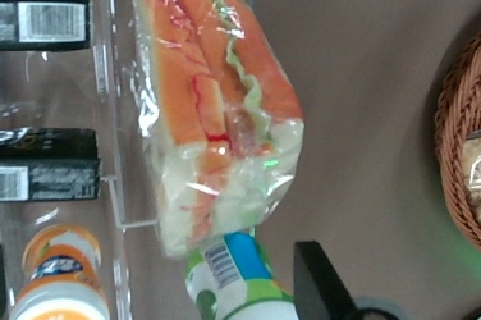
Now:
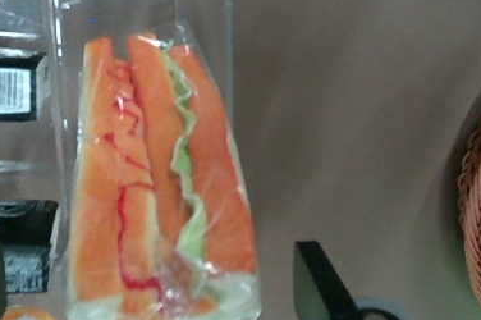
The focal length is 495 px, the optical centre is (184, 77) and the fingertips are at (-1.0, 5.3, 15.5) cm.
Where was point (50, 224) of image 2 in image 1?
[95, 145]
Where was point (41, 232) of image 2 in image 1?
[90, 150]
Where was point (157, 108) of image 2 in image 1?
[205, 23]
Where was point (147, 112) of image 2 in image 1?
[197, 26]
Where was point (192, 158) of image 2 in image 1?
[240, 55]
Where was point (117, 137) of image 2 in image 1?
[178, 43]
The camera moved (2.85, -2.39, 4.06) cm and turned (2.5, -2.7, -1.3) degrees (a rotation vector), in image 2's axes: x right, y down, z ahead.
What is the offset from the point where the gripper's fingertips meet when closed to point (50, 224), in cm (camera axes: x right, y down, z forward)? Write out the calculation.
In image 1: (95, 145)
Lens distortion: small
Without the rotation = (95, 145) rotated by (-2.5, 2.7, 1.3) degrees = (117, 165)
Parallax in x = 117 − 50 = 67 px
Pixels from centre = 117 − 184 = -67 px
Depth = (focal length × move right − pixels from centre × move ahead) / parallax = (495 × 2.85 − (-67) × 4.06) / 67 = (1410.75 − (-272.02)) / 67 = 1682.77 / 67 = 25.1 cm
Right of the camera = (x − centre x) × depth / focal length = (50 − 184) × 25.1 / 495 = -6.8 cm
Down from the camera = (y − centre y) × depth / focal length = (224 − 77) × 25.1 / 495 = 7.5 cm
From the fingertips = (right, down, depth) − fingertips = (-6.8, 7.5, 25.1) − (-1.0, 5.3, 15.5) = (-5.8, 2.2, 9.6) cm
If I closed now, would that point be between the fingertips? no
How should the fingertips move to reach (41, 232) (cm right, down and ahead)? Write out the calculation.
In image 1: (90, 150)
Lens distortion: small
Without the rotation = (90, 150) rotated by (-2.5, 2.7, 1.3) degrees = (112, 170)
Parallax in x = 112 − 41 = 71 px
Pixels from centre = 112 − 184 = -72 px
Depth = (focal length × move right − pixels from centre × move ahead) / parallax = (495 × 2.85 − (-72) × 4.06) / 71 = (1410.75 − (-292.32)) / 71 = 1703.07 / 71 = 24.0 cm
Right of the camera = (x − centre x) × depth / focal length = (41 − 184) × 24.0 / 495 = -6.9 cm
Down from the camera = (y − centre y) × depth / focal length = (232 − 77) × 24.0 / 495 = 7.5 cm
From the fingertips = (right, down, depth) − fingertips = (-6.9, 7.5, 24.0) − (-1.0, 5.3, 15.5) = (-5.9, 2.2, 8.5) cm
If I closed now, would that point be between the fingertips? no
